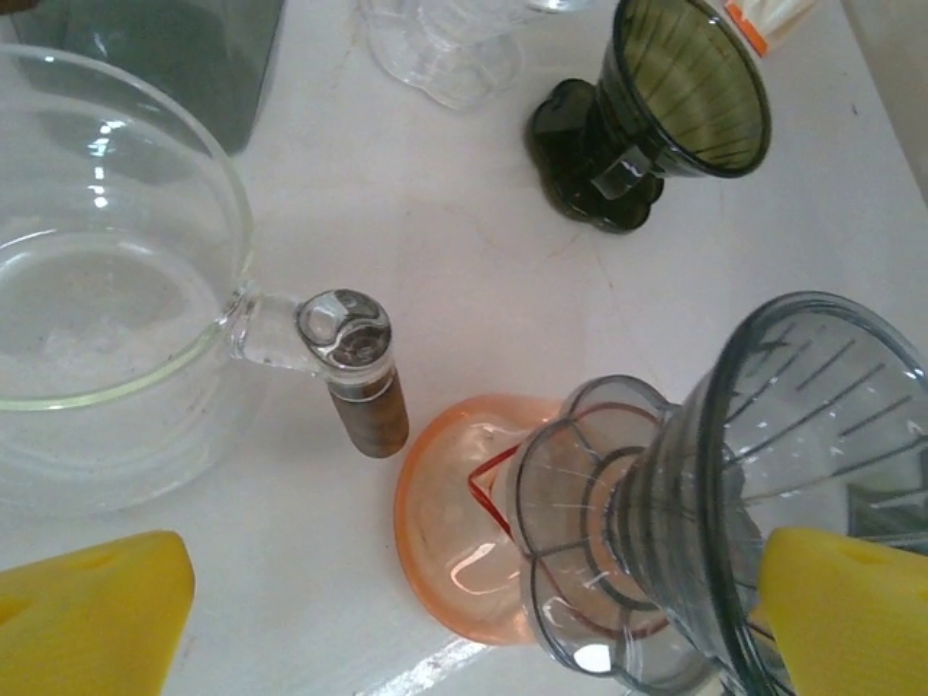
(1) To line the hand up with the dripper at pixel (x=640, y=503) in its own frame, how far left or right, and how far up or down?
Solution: 40 mm right and 21 mm down
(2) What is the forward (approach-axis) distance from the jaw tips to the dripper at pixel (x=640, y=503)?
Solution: 38 mm
